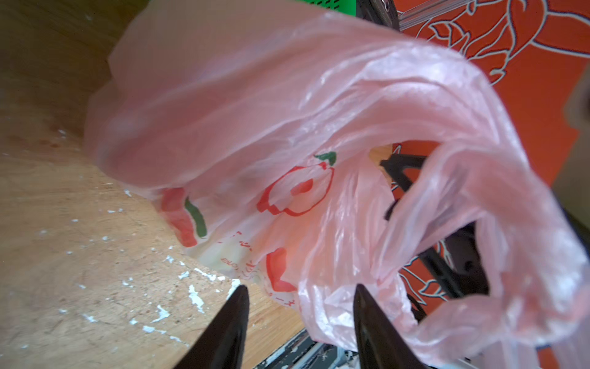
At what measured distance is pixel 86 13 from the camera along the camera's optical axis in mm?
158

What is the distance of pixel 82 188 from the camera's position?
160mm

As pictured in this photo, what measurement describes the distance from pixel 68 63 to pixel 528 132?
826 mm

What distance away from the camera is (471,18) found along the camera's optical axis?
0.586m

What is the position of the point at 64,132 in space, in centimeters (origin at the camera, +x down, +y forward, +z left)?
(-3.1, 15.2, 17.4)

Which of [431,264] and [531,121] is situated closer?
[431,264]

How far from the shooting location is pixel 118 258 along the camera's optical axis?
178 millimetres

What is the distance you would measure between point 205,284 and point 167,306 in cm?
3.7

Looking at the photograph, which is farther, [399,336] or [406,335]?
[406,335]

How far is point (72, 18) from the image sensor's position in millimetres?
154

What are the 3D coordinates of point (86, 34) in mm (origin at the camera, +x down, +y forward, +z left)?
(-102, 159, 165)

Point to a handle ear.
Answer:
(527, 224)

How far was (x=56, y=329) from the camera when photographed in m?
0.154

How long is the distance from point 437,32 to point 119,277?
90.1 cm

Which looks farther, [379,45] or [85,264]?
[85,264]

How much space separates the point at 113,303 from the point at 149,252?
0.042m

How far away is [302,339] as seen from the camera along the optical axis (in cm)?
36.1

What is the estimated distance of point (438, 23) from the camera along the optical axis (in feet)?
2.101
